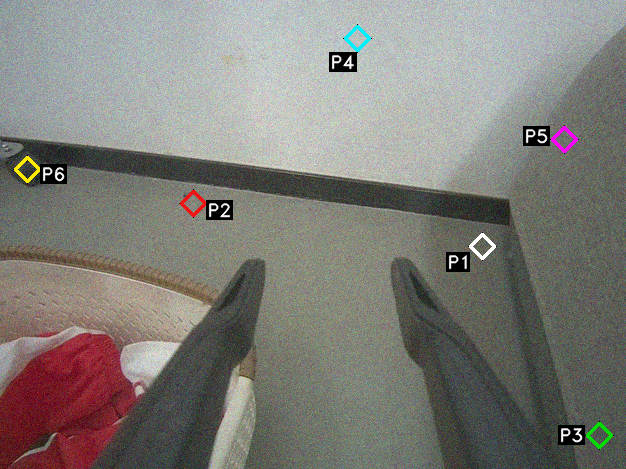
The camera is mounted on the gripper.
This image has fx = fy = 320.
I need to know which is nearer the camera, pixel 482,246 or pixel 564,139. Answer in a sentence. Weighing pixel 482,246 against pixel 564,139 for camera distance, the nearer is pixel 564,139.
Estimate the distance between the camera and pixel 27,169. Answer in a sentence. In camera coordinates, pixel 27,169 has a depth of 57.3 centimeters.
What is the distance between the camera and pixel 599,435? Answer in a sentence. The estimated depth of pixel 599,435 from the camera is 15.7 centimeters.
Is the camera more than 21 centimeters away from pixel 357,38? Yep
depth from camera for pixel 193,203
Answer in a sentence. The z-distance from the camera to pixel 193,203 is 52.9 centimeters.
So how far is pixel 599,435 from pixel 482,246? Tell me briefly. Straight-line distance, pixel 599,435 to pixel 482,246: 29.6 centimeters.
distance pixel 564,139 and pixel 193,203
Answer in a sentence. The direct distance between pixel 564,139 and pixel 193,203 works out to 48.7 centimeters.
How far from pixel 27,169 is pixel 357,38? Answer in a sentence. Pixel 357,38 and pixel 27,169 sit about 58.3 centimeters from each other.
